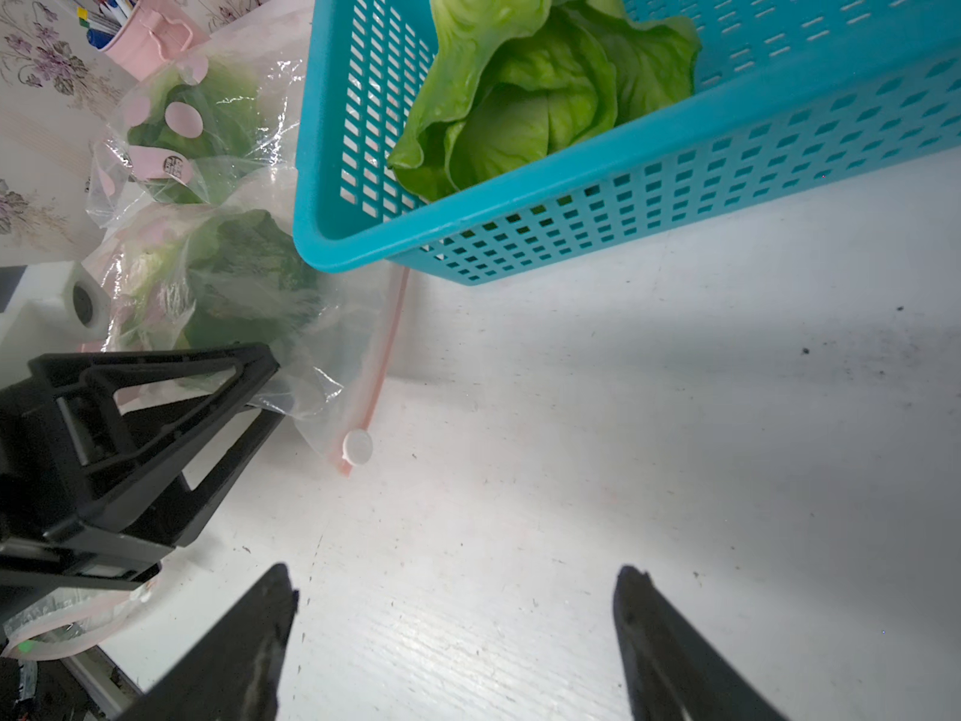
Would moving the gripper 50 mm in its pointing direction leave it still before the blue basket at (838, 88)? yep
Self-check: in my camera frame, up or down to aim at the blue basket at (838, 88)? Up, toward the blue basket at (838, 88).
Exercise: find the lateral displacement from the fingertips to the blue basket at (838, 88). Should be 111 mm to the right.
